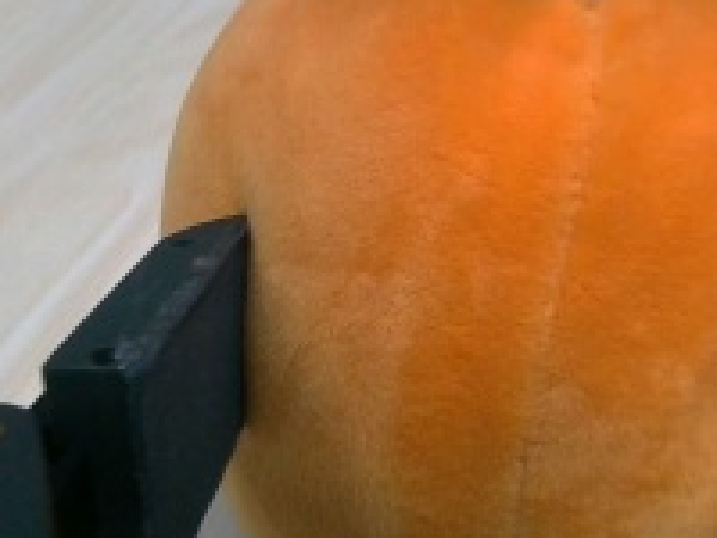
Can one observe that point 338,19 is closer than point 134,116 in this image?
Yes

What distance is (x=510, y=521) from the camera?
7.3 cm

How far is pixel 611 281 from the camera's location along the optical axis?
0.236ft

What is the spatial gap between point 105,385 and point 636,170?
1.97 inches

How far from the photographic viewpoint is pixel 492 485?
0.073 m

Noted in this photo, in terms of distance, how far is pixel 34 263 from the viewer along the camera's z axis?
19.3 centimetres

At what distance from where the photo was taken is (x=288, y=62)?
87 millimetres

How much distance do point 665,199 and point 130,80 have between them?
7.67 inches

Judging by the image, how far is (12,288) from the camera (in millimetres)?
189

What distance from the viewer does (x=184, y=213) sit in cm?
10.2

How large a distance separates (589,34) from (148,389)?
5.2 centimetres

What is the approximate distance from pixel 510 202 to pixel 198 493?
43 millimetres

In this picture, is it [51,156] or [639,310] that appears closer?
[639,310]

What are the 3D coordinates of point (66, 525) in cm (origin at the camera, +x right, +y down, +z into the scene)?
(-2.3, 2.0, 6.7)

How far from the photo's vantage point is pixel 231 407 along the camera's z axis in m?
0.086

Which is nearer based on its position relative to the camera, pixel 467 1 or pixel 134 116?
pixel 467 1

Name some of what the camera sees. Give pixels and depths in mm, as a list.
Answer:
- fruit [528,270]: 80 mm

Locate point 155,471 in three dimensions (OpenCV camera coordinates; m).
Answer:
(-0.017, 0.017, 0.069)
